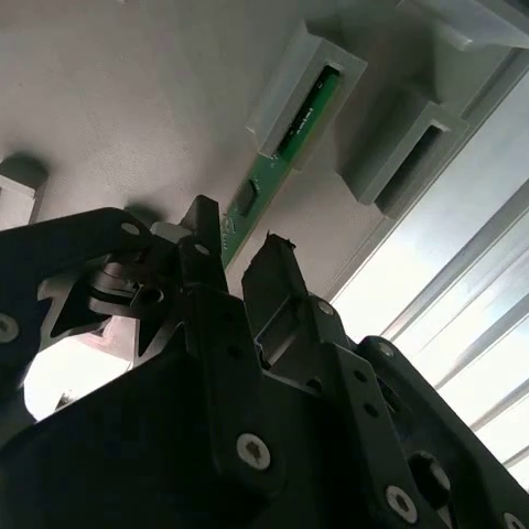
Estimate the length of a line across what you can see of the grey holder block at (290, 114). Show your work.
Physical size ~ 3.6 cm
Endpoints: (265, 155), (334, 44)
Size in pixels = sqrt((334 - 265)**2 + (155 - 44)**2) = 131 px
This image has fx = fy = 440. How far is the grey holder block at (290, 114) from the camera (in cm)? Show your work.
Distance = focal length * physical size / size in pixels = 440 * 3.6 / 131 = 12.1 cm
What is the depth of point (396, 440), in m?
0.081
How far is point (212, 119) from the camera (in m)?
0.149
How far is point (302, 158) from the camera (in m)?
0.132
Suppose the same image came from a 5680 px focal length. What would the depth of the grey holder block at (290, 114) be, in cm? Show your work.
Distance = focal length * physical size / size in pixels = 5680 * 3.6 / 131 = 156.1 cm
